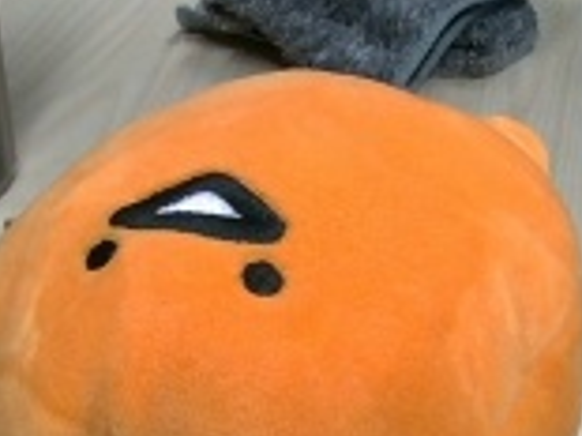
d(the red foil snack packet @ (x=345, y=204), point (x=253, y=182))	red foil snack packet not visible
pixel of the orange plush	(x=279, y=392)
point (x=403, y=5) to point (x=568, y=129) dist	85 mm
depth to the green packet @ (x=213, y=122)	can't see any green packet
